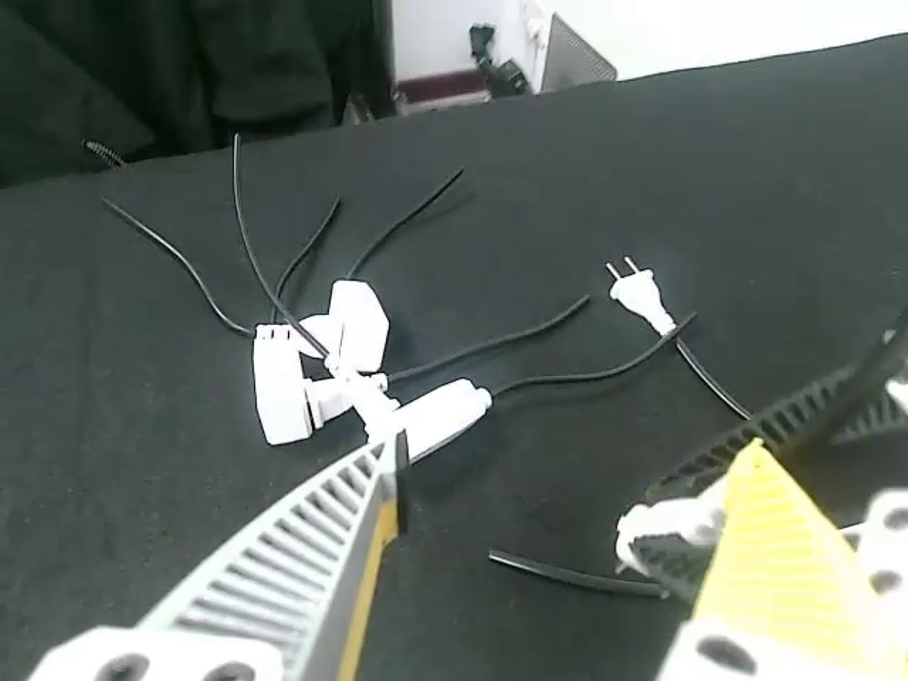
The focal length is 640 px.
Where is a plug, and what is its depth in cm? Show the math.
Pixel: (634, 291)
Opposite edges: (605, 263), (667, 312)
Span in the image = √((667 - 605)² + (312 - 263)²) = 79 px
Real span ≈ 4.4 cm
Distance = focal length · real span / span in the image = 640 · 4.4 / 79 = 35.6 cm
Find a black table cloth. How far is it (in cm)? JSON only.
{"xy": [748, 180], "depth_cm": 40.4}
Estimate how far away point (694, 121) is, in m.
0.442
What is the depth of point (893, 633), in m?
0.079
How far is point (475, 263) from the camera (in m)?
0.363
